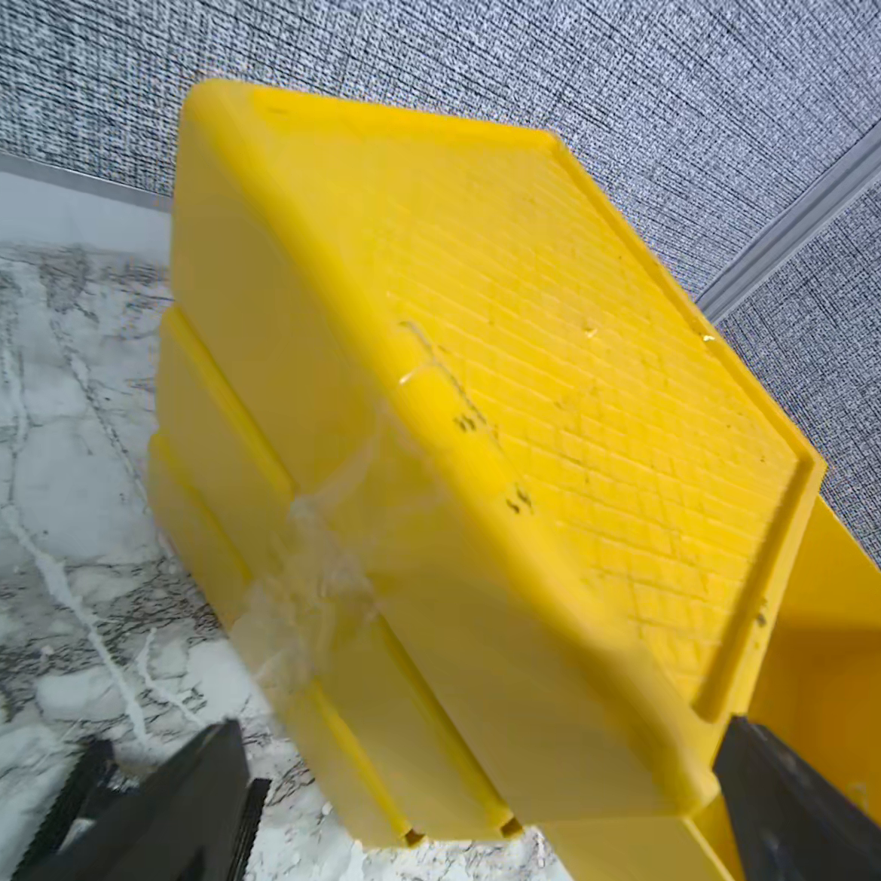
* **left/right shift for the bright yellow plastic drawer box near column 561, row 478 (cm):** right by 2.3
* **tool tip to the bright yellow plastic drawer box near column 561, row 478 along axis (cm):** 5.4
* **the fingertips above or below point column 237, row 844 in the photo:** above
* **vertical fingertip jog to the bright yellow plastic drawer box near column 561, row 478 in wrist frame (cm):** up by 2.4
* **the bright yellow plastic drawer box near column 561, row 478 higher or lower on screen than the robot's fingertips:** higher
